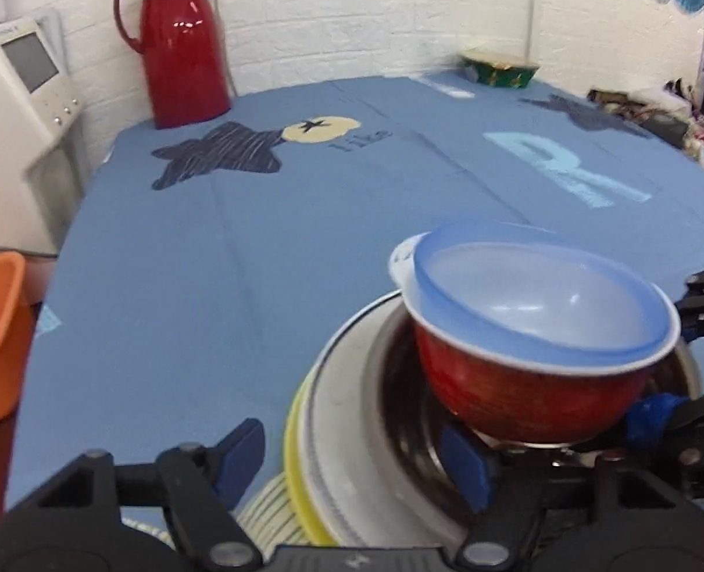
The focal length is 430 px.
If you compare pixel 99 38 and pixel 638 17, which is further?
pixel 638 17

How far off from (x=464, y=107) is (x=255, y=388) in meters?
0.557

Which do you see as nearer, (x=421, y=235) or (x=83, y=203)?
(x=421, y=235)

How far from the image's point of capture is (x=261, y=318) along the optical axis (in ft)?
0.918

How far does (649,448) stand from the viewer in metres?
0.118

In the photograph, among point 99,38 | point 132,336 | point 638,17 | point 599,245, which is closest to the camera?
point 132,336

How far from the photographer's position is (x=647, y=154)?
513 millimetres

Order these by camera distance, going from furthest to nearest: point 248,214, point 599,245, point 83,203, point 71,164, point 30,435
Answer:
point 71,164
point 83,203
point 248,214
point 599,245
point 30,435

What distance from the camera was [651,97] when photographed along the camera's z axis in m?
0.951

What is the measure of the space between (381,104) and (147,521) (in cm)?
62.5

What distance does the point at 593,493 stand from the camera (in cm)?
7.3

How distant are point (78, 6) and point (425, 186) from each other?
683mm

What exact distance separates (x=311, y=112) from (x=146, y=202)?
300 mm

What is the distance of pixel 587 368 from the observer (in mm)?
106

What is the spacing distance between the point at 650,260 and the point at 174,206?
455mm

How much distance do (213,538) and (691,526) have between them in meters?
0.084

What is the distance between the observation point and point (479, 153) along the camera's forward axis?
0.476 meters

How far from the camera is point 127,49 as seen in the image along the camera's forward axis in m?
0.608

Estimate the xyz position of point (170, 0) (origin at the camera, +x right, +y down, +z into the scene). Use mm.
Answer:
(-278, -444, 518)

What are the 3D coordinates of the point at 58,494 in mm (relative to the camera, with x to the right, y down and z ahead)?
(-62, 42, 67)

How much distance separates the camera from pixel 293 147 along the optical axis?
50.3 centimetres

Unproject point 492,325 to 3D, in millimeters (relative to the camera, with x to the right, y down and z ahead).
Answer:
(41, 11, 123)

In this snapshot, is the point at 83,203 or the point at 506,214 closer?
the point at 506,214
